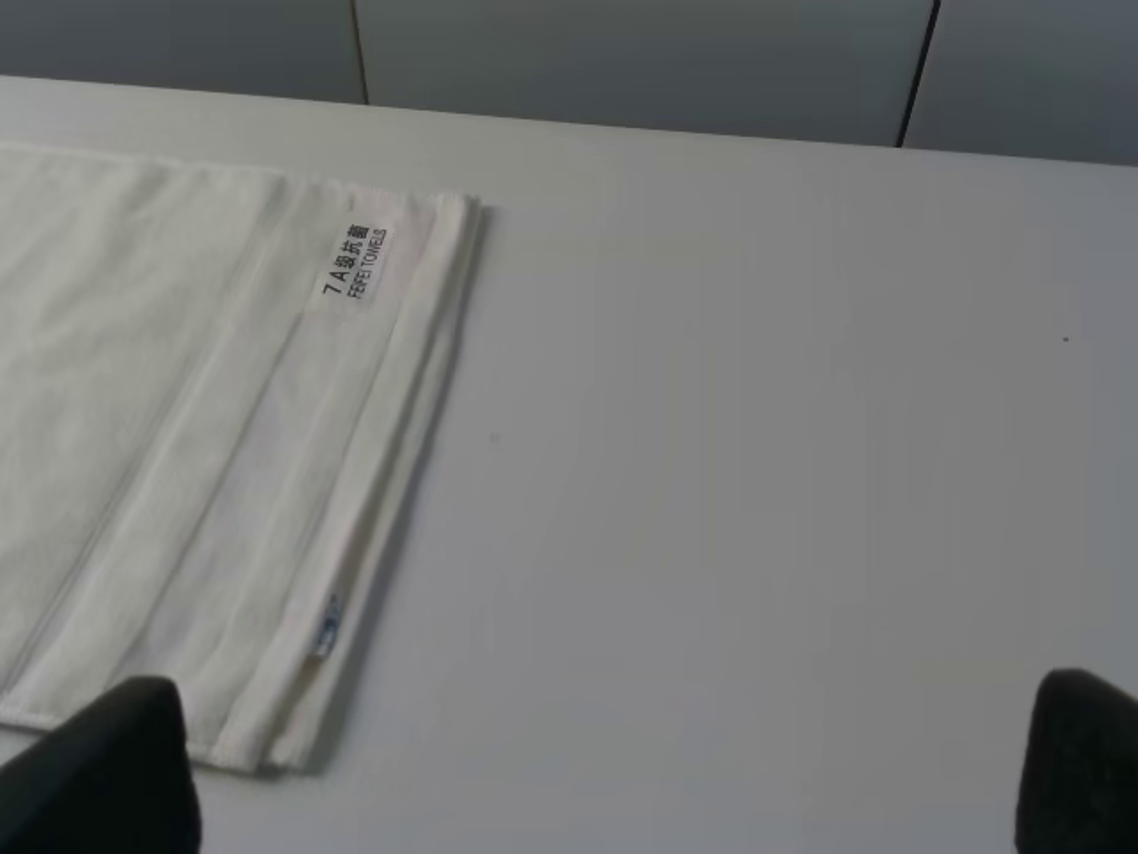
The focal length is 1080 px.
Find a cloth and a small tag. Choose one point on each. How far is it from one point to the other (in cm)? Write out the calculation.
Cloth: at (226, 338), depth: about 51.4 cm
Small tag: at (352, 271), depth: about 54.6 cm
Gap in the image plane: about 6.4 cm
Depth gap = 54.6 - 51.4 = 3.2 cm
Total distance = sqrt(gap in the image plane^2 + depth gap^2) = sqrt(6.4^2 + 3.2^2) = 7.2 cm
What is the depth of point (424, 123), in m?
0.629
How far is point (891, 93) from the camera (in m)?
0.694
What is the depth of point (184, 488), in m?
0.459
